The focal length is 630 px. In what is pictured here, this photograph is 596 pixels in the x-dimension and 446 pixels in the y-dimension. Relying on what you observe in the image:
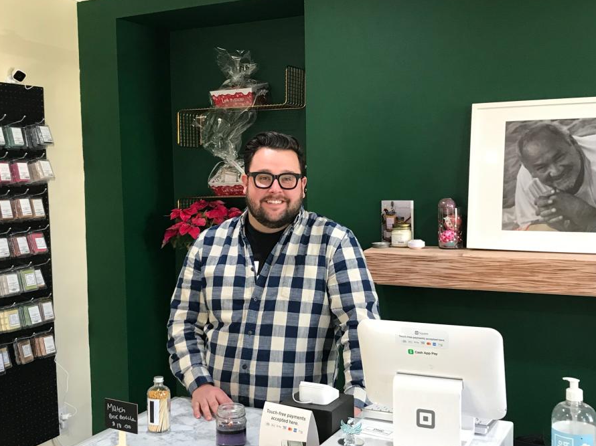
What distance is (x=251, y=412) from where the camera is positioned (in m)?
2.04

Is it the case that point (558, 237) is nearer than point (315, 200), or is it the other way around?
point (558, 237)

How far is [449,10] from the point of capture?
9.58 feet

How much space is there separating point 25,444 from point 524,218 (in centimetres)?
280

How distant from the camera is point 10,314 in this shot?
10.6ft

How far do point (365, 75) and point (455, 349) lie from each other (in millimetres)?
1896

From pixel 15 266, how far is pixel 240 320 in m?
1.65

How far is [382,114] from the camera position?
3081 millimetres

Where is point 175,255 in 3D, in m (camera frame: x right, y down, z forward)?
(-0.81, 0.22, 4.14)

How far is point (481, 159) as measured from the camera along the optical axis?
2.85 meters

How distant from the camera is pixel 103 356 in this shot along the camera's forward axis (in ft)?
12.6

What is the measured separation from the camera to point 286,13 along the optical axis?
3.66 metres

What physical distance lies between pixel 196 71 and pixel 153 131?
475 millimetres

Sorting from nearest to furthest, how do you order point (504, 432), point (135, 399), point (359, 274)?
point (504, 432) → point (359, 274) → point (135, 399)

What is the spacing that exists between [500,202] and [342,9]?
122 centimetres

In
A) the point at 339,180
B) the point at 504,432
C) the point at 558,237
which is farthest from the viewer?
the point at 339,180

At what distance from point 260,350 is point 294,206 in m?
0.52

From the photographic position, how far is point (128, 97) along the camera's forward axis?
3.76m

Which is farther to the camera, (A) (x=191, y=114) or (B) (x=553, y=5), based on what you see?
(A) (x=191, y=114)

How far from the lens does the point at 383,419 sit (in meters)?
1.71

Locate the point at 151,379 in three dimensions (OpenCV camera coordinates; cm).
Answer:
(-92, 98, 394)

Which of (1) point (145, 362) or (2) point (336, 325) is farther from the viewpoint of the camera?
(1) point (145, 362)

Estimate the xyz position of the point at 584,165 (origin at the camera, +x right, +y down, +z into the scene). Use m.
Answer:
(1.21, -0.24, 2.67)
